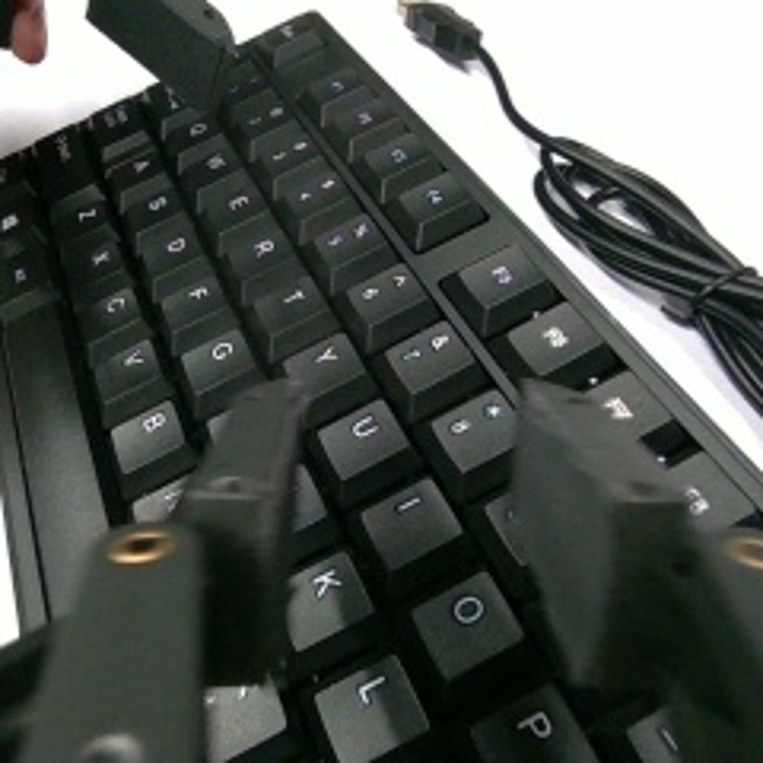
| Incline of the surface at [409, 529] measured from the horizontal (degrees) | 2° |
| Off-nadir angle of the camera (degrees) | 34° |
